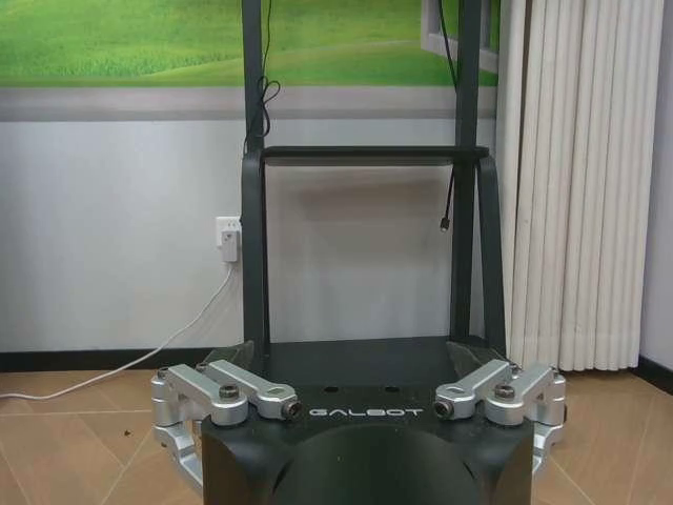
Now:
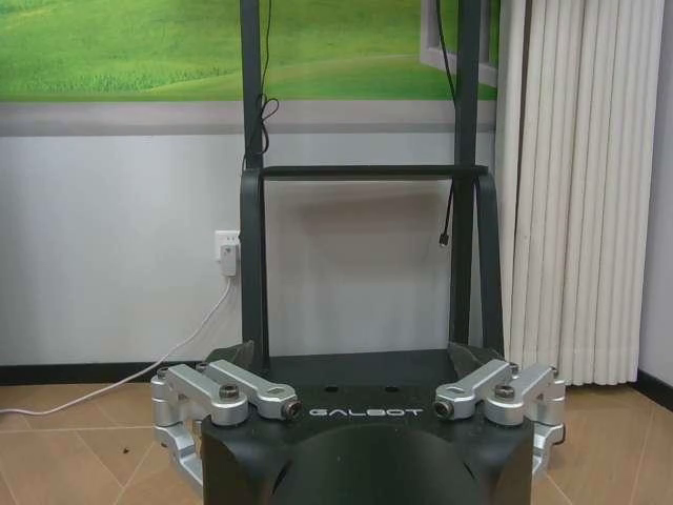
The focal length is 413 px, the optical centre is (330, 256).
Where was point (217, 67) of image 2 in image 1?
[218, 53]
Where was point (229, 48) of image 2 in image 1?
[231, 34]
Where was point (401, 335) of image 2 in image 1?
[402, 321]
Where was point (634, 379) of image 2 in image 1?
[635, 364]
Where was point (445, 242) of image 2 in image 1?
[446, 226]
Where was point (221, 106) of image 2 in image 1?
[222, 92]
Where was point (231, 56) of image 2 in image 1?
[233, 41]
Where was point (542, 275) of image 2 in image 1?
[543, 259]
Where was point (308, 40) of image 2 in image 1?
[309, 25]
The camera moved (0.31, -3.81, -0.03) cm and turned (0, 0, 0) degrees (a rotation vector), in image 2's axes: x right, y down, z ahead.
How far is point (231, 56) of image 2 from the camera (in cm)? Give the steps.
In image 1: (233, 41)
Lens distortion: small
Without the rotation = (233, 41) rotated by (0, 0, 0) degrees = (233, 41)
Shift in y = 41 - 56 = -15 px
Pixels from centre = 41 - 256 = -215 px
Depth = (focal length * move down - pixels from centre * move ahead) / shift = (413 * (-3.81) - (-215) * (-0.03)) / (-15) = (-1573.53 - 6.45) / (-15) = -1579.98 / (-15) = 105.3 cm
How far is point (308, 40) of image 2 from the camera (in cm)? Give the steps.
In image 1: (309, 25)
Lens distortion: small
Without the rotation = (309, 25) rotated by (0, 0, 0) degrees = (309, 25)
Shift in y = 25 - 40 = -15 px
Pixels from centre = 25 - 256 = -231 px
Depth = (focal length * move down - pixels from centre * move ahead) / shift = (413 * (-3.81) - (-231) * (-0.03)) / (-15) = (-1573.53 - 6.93) / (-15) = -1580.46 / (-15) = 105.4 cm
